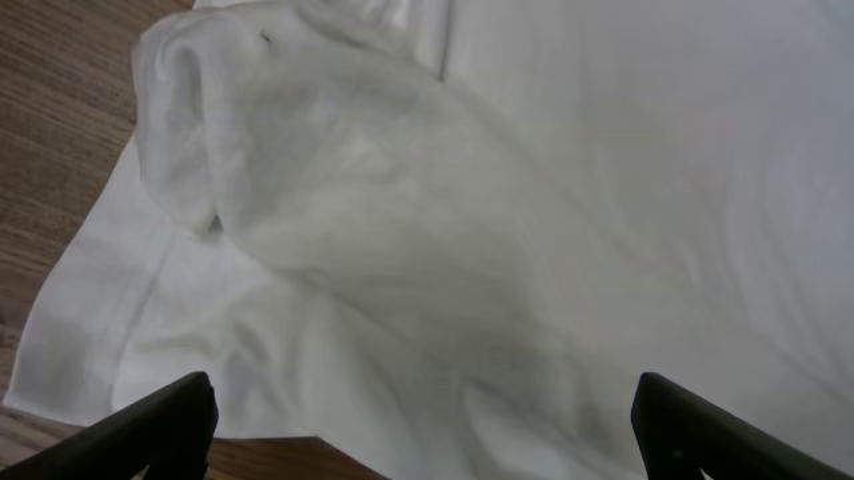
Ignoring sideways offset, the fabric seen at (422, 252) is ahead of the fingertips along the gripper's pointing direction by seven centimetres.
